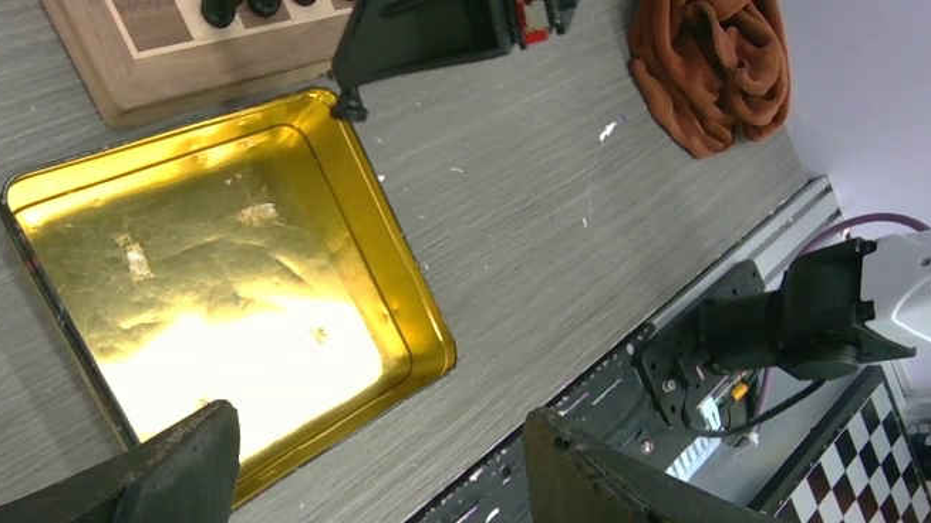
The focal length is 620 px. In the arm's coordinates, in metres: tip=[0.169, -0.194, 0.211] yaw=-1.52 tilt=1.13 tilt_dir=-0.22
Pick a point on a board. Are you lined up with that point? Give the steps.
Board: pixel (165, 64)
Spot straight below the gripper: (196, 441)
Offset right in the picture ≈ -0.034 m
Offset up in the picture ≈ 0.186 m
Picture right, in the arm's axes = (cos(yaw), sin(yaw)) = (cos(-1.52), sin(-1.52)) = (0.051, -0.999)
Picture up, in the arm's axes = (-sin(yaw), cos(yaw)) = (0.999, 0.051)
Move = offset right × picture right + offset up × picture up = -0.034 × (0.051, -0.999) + 0.186 × (0.999, 0.051) = (0.184, 0.043) m
Goal = tip + move = (0.169, -0.194) + (0.184, 0.043) = (0.353, -0.151) m
Length of the move = √(0.184² + 0.043²) = 0.189 m
Lined up (within 0.02 m)? 0.189 ≥ 0.02, so no
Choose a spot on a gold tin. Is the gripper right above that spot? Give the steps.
Gold tin: pixel (215, 252)
Spot straight below the gripper: (196, 441)
Offset right in the picture ≈ 0.003 m
Offset up in the picture ≈ 0.101 m
Picture right, in the arm's axes = (cos(yaw), sin(yaw)) = (cos(-1.52), sin(-1.52)) = (0.051, -0.999)
Picture up, in the arm's axes = (-sin(yaw), cos(yaw)) = (0.999, 0.051)
Move = offset right × picture right + offset up × picture up = 0.003 × (0.051, -0.999) + 0.101 × (0.999, 0.051) = (0.101, 0.002) m
Goal = tip + move = (0.169, -0.194) + (0.101, 0.002) = (0.270, -0.192) m
Length of the move = √(0.101² + 0.002²) = 0.101 m
Lined up (within 0.02 m)? 0.101 ≥ 0.02, so no
